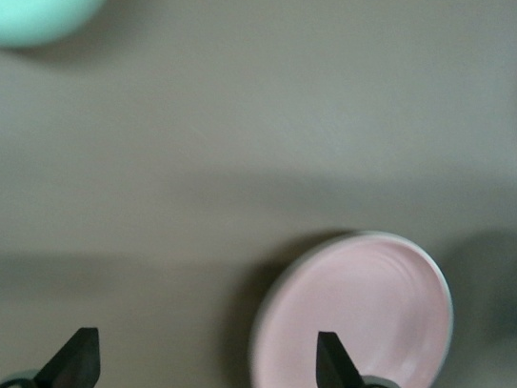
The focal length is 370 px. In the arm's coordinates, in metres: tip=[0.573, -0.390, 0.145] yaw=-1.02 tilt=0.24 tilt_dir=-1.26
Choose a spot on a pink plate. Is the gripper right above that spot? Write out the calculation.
Pink plate: pixel (362, 321)
Spot straight below the gripper: (178, 265)
Error right in the image ≈ 0.160 m
Error up in the image ≈ -0.063 m
Image right, in the arm's axes = (cos(yaw), sin(yaw)) = (cos(-1.02), sin(-1.02)) = (0.523, -0.852)
Image up, in the arm's axes = (-sin(yaw), cos(yaw)) = (0.852, 0.523)
Move = error right × image right + error up × image up = 0.160 × (0.523, -0.852) + (-0.063) × (0.852, 0.523) = (0.030, -0.169) m
New position = tip + move = (0.573, -0.390) + (0.030, -0.169) = (0.603, -0.559) m
Length of the move = √(0.030² + (-0.169)²) = 0.172 m
Lined up (within 0.02 m)? 0.172 ≥ 0.02, so no
